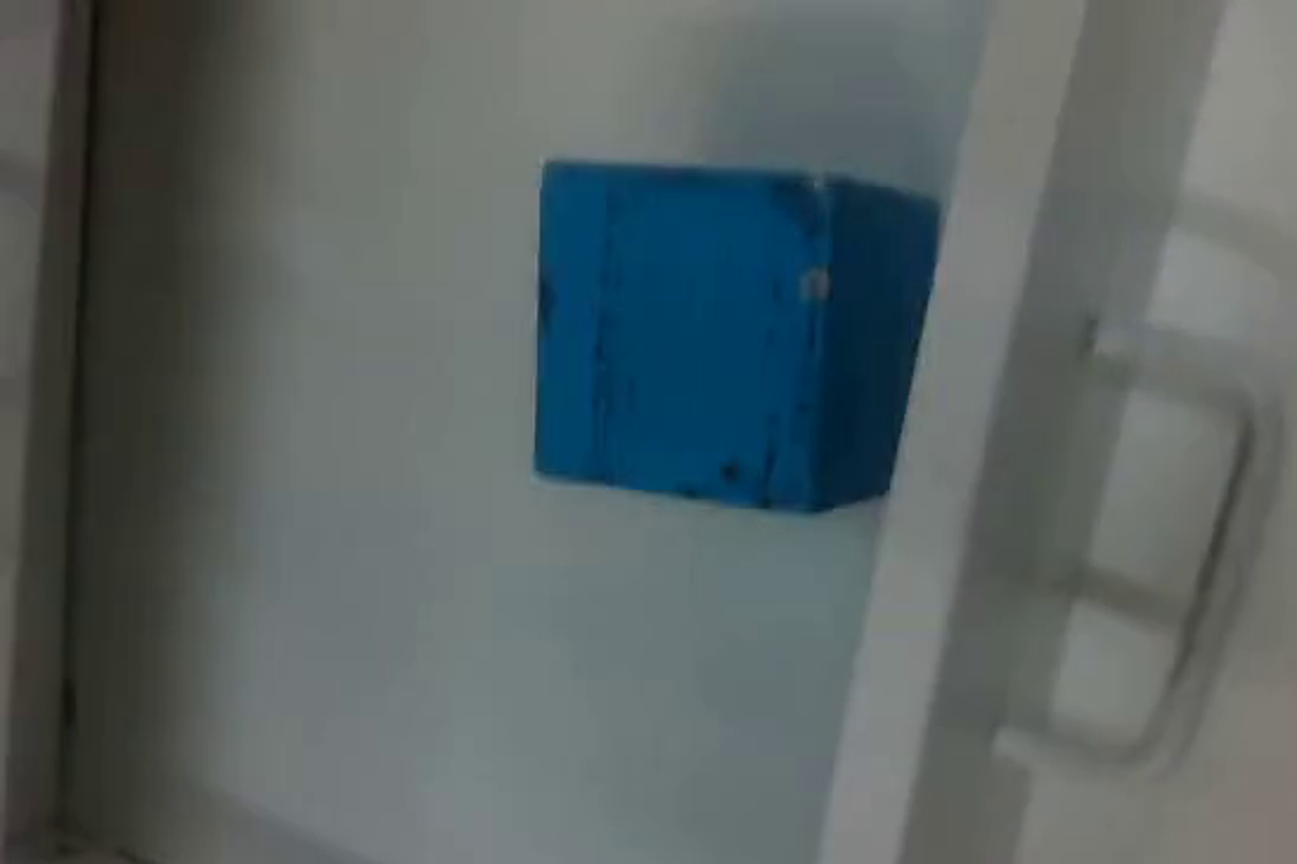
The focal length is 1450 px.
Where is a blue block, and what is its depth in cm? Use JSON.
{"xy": [723, 327], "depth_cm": 21.7}
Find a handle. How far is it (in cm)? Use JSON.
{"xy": [1234, 547], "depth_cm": 23.1}
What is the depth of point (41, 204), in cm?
24.0
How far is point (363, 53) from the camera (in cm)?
29.9
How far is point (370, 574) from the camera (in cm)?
32.7
